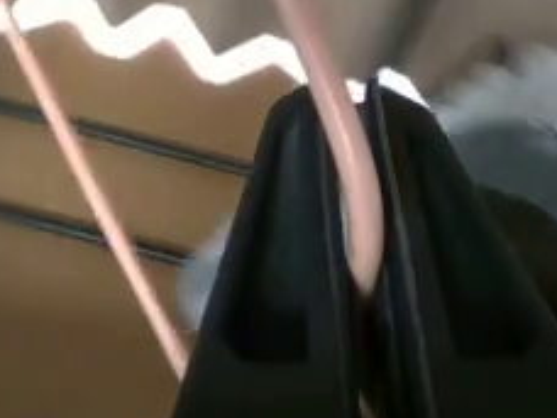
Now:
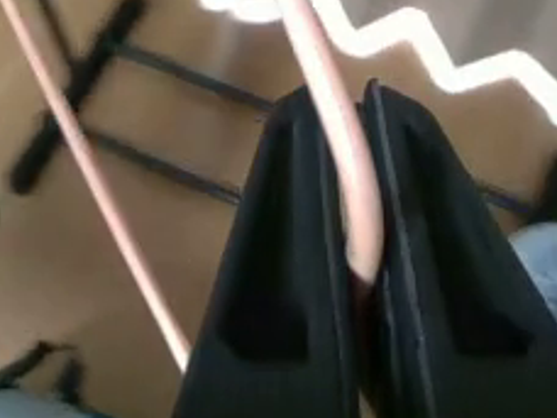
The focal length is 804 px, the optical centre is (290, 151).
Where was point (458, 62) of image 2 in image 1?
[216, 53]
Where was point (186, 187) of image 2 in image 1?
out of view
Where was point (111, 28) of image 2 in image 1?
out of view
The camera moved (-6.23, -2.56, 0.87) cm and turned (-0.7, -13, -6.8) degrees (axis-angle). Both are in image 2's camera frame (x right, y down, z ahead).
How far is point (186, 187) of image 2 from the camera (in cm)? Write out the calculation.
In image 1: out of view, so can't triangulate
Estimated depth ≈ 114.0 cm
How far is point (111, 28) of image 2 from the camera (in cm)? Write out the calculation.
In image 1: out of view, so can't triangulate
Estimated depth ≈ 123.9 cm
